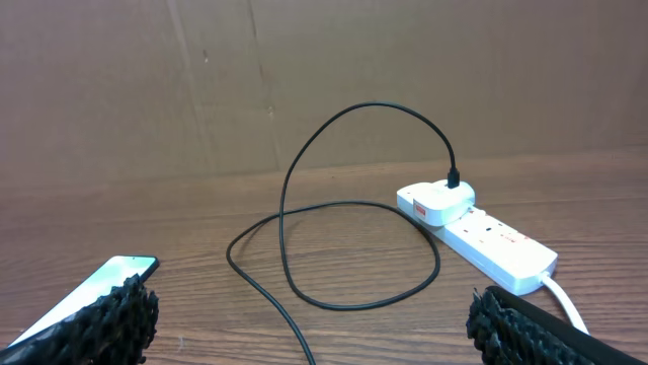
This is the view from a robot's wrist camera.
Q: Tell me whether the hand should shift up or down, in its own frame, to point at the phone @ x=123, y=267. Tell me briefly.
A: Go down.
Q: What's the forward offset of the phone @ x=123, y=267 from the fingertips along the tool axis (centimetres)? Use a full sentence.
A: To be level with the phone @ x=123, y=267, the gripper must still advance 26 cm.
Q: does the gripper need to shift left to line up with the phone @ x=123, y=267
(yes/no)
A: yes
